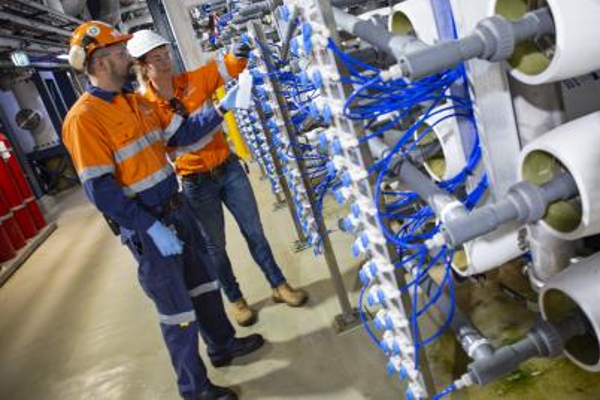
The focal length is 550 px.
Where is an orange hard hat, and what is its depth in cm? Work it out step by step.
Location: (91, 41)
Endpoints: (69, 54), (114, 29)
Size in the image = sqrt((114 - 69)^2 + (54 - 29)^2) = 51 px
True size: about 23.7 cm
Distance = focal length * true size / size in the image = 550 * 23.7 / 51 = 255.6 cm
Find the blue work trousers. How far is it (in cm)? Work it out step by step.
Location: (244, 215)
Endpoints: (212, 172), (273, 287)
Size in the image = sqrt((273 - 212)^2 + (287 - 172)^2) = 130 px
True size: about 79.3 cm
Distance = focal length * true size / size in the image = 550 * 79.3 / 130 = 335.5 cm
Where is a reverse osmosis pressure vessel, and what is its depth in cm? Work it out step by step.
Location: (414, 18)
Endpoints: (391, 8), (438, 33)
Size in the image = sqrt((438 - 391)^2 + (33 - 8)^2) = 53 px
True size: about 17.9 cm
Distance = focal length * true size / size in the image = 550 * 17.9 / 53 = 185.8 cm
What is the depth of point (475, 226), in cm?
151.9
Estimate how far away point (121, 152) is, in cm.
251.8
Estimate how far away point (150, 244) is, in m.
2.529
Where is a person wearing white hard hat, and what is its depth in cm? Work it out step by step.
Location: (211, 167)
Endpoints: (148, 30), (255, 317)
Size in the image = sqrt((255 - 148)^2 + (317 - 30)^2) = 306 px
True size: about 180.8 cm
Distance = focal length * true size / size in the image = 550 * 180.8 / 306 = 325.0 cm
